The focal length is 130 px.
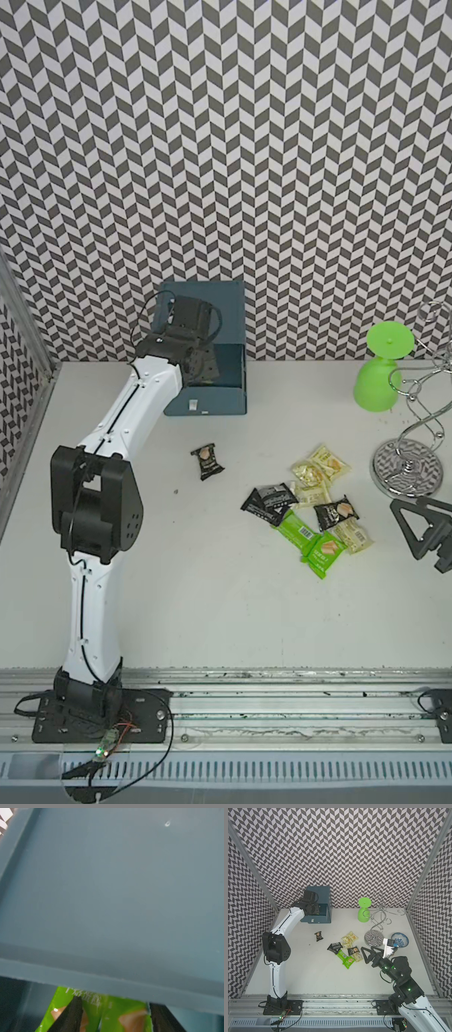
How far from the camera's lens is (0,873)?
0.06 meters

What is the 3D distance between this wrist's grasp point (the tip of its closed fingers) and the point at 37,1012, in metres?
0.07

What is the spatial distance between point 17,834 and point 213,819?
0.432ft

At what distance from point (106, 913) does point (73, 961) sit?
27 millimetres

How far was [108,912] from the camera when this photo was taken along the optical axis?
6.5cm

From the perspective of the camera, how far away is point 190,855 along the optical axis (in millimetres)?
85

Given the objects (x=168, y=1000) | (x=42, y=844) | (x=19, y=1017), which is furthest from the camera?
(x=19, y=1017)

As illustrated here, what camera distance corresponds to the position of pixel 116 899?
6.8 cm

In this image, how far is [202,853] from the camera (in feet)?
0.28

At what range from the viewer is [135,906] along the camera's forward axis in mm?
68

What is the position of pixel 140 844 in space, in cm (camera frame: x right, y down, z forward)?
(1.9, -4.6, 8.5)

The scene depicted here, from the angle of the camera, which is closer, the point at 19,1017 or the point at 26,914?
the point at 26,914

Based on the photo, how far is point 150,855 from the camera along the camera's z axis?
0.272ft

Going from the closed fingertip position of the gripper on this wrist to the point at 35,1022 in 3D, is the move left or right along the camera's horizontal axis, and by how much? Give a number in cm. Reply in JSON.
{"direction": "left", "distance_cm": 6.3}

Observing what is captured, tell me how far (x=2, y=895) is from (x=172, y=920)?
0.289 feet

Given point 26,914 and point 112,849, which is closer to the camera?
point 26,914

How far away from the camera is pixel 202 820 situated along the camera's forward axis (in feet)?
0.32

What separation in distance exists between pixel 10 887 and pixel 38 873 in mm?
16

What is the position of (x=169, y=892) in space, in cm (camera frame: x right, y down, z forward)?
(3.3, -1.5, 7.4)

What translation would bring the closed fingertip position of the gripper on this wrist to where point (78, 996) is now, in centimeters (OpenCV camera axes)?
(-1.9, -0.3, -0.6)

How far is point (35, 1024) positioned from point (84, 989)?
9.7cm

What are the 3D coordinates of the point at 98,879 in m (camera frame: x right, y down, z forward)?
(-0.008, -0.021, 0.072)

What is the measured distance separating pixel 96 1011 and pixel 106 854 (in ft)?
0.33

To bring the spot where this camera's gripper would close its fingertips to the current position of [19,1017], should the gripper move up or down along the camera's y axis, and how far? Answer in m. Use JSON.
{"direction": "down", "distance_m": 0.025}

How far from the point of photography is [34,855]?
7.2 centimetres

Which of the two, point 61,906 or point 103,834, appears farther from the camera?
point 103,834

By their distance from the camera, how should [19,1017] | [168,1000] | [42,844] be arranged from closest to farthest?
[168,1000] < [42,844] < [19,1017]
